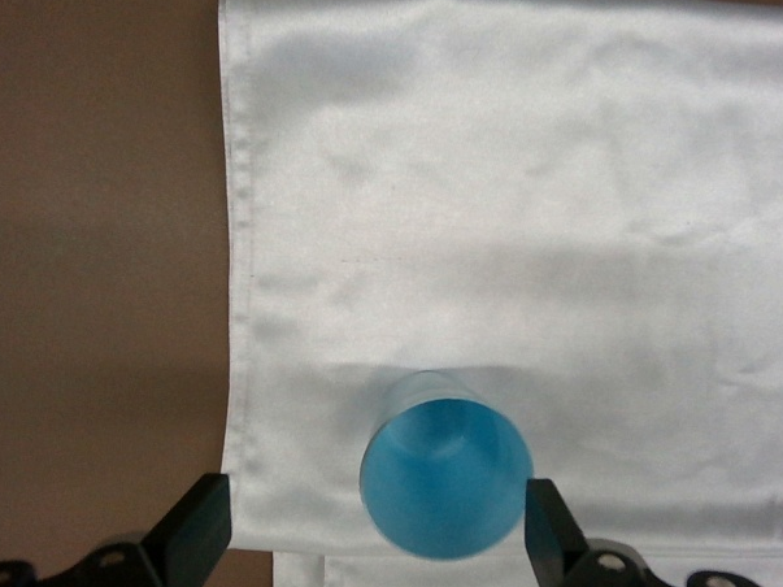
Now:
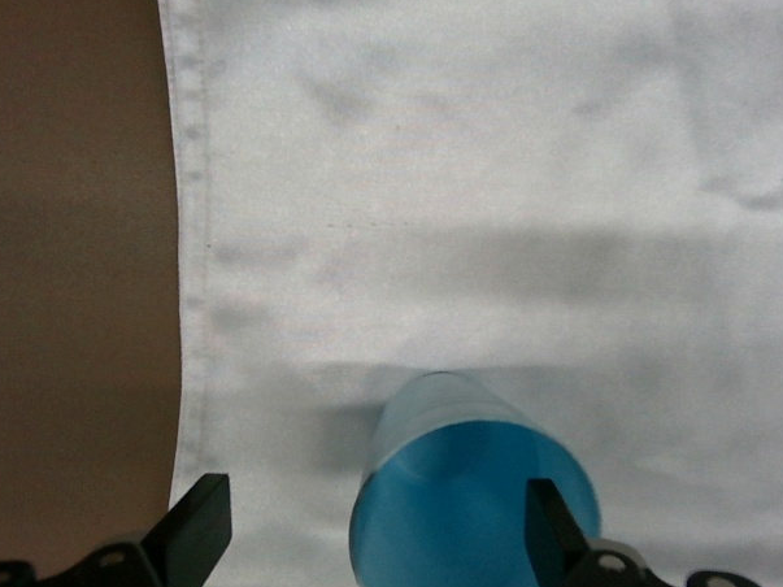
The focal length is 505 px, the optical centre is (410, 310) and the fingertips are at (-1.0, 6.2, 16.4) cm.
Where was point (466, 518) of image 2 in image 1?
[446, 480]
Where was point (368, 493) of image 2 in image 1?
[369, 464]
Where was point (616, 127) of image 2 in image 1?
[558, 185]
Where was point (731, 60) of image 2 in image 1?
[644, 135]
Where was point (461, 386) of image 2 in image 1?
[441, 380]
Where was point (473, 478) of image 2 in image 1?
[450, 454]
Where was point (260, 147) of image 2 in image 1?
[291, 203]
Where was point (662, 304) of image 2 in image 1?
[598, 318]
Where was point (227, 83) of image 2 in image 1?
[268, 158]
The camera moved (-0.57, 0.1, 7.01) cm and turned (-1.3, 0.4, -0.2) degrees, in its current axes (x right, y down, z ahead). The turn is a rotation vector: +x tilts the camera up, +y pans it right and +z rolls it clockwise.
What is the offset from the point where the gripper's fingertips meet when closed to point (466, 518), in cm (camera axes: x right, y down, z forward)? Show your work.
Match in image 1: (446, 480)
Lens distortion: small
With the camera's turn undone = (446, 480) rotated by (1.3, -0.4, 0.2) degrees = (442, 467)
Shift in y = 467 - 518 = -51 px
Pixels from centre = 467 - 310 = 157 px
Depth = (focal length × move down - pixels from centre × move ahead) / shift = (505 × 0.1 - 157 × 7.01) / (-51) = (50.5 - 1100.57) / (-51) = -1050.07 / (-51) = 20.6 cm
Right of the camera = (x - centre x) × depth / focal length = (466 - 410) × 20.6 / 505 = 2.3 cm
Down from the camera = (y - centre y) × depth / focal length = (518 - 310) × 20.6 / 505 = 8.5 cm
Offset = (right, down, depth) - fingertips = (2.3, 8.5, 20.6) - (-1.0, 6.2, 16.4) = (3.3, 2.3, 4.2) cm
Between the fingers? no
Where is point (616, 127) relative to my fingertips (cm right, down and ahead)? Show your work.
Match in image 1: (558, 185)
Lens distortion: small
With the camera's turn undone = (558, 185) rotated by (1.3, -0.4, 0.2) degrees = (555, 174)
Shift in x = 555 - 616 = -61 px
Pixels from centre = 555 - 410 = 145 px
Depth = (focal length × move right - pixels from centre × move ahead) / shift = (505 × (-0.57) - 145 × 7.01) / (-61) = (-287.85 - 1016.45) / (-61) = -1304.3 / (-61) = 21.4 cm
Right of the camera = (x - centre x) × depth / focal length = (616 - 410) × 21.4 / 505 = 8.7 cm
Down from the camera = (y - centre y) × depth / focal length = (127 - 310) × 21.4 / 505 = -7.8 cm
Offset = (right, down, depth) - fingertips = (8.7, -7.8, 21.4) - (-1.0, 6.2, 16.4) = (9.7, -14.0, 5.0) cm
Between the fingers? no
